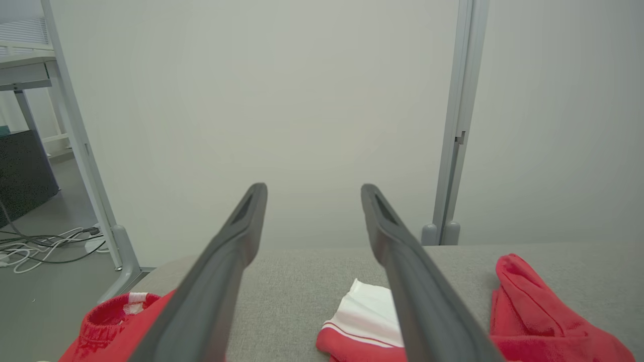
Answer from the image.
**Question:** Nearer to camera: the spot at column 583, row 129, or the spot at column 360, row 348? Answer in a sentence.
**Answer:** Between the spot at column 583, row 129 and the spot at column 360, row 348, the lens is nearest to the spot at column 360, row 348.

**Question:** Could you work out the distance between the spot at column 583, row 129 and the spot at column 265, row 303 (mm)? Answer in a sentence.
**Answer:** The distance of the spot at column 583, row 129 from the spot at column 265, row 303 is about 828 millimeters.

**Question:** What's the z-distance of the spot at column 332, row 231 from the camera (mm)? Answer in a sentence.
**Answer:** The spot at column 332, row 231 has a depth from the camera of 719 millimeters.

**Question:** Depth to the spot at column 265, row 303, please. (Unit: mm) Answer in a sentence.
**Answer:** Seen from the camera, the spot at column 265, row 303 lies at a depth of 317 millimeters.

**Question:** Check: the spot at column 402, row 208 nearer than 1300 millimeters to camera?
**Answer:** Yes.

**Question:** Say whether the spot at column 171, row 37 is located less than 400 millimeters from the camera that shot this.
**Answer:** No.

**Question:** How far is the spot at column 312, row 51 from me, looking through this camera (mm)? Answer in a sentence.
**Answer:** The range from the camera to the spot at column 312, row 51 is 560 millimeters.

